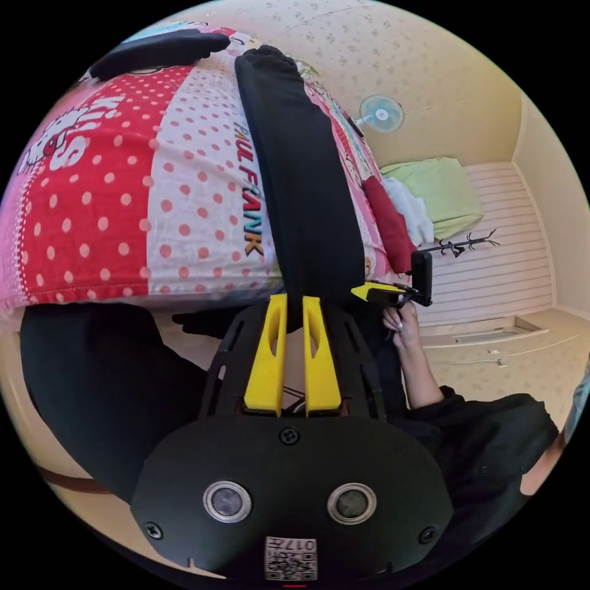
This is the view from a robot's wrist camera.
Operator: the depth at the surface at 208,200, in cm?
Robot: Maybe 12.6 cm.
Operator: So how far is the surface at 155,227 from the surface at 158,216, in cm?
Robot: Around 0.9 cm, point to point.
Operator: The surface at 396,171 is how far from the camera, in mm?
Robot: I'd say 1607 mm.
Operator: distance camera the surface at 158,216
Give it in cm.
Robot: 9.5 cm.
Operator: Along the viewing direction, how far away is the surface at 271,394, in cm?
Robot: Roughly 6.4 cm from the viewpoint.
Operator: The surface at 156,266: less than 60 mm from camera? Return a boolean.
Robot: False
